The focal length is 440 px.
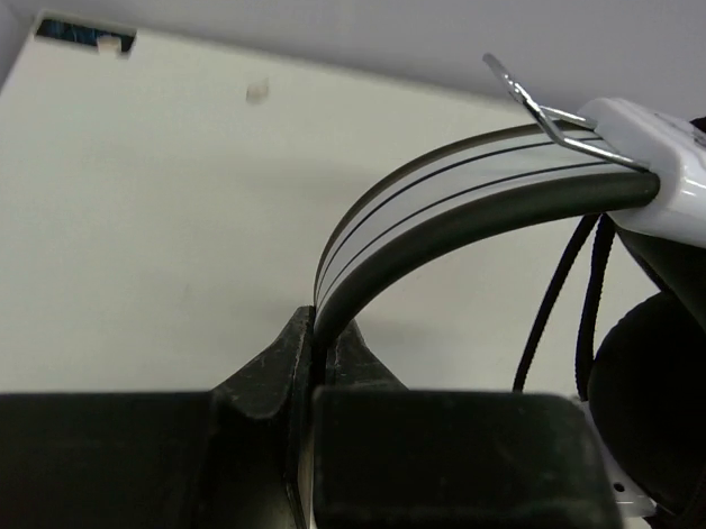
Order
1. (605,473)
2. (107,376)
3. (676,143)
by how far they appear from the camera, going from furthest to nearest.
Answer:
(107,376) → (676,143) → (605,473)

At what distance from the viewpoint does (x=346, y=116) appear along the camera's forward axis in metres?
0.508

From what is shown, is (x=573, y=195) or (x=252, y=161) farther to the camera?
(x=252, y=161)

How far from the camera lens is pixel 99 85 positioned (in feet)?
1.609

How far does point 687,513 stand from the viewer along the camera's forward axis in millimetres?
149

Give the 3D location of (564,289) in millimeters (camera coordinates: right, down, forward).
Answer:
(223, 26, 467)

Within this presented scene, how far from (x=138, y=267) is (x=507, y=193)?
419mm

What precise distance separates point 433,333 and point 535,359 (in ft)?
0.347

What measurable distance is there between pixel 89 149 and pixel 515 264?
1.544 ft

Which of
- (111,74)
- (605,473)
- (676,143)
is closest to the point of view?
(605,473)

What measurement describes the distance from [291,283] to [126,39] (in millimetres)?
357

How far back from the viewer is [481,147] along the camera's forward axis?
101 millimetres

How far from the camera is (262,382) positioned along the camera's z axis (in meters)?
0.085

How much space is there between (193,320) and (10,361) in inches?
6.51

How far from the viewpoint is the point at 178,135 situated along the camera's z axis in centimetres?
48.0

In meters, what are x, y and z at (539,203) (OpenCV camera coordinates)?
(0.035, -0.012, 0.085)

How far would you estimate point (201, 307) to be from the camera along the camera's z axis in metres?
0.423

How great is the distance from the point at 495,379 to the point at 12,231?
0.498 m

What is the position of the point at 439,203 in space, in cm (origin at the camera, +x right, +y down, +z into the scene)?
(1.8, -1.3, 9.4)

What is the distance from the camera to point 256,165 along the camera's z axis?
47.8 cm

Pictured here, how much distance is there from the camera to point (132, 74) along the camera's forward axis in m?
0.499

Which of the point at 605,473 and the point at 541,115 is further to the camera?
the point at 541,115
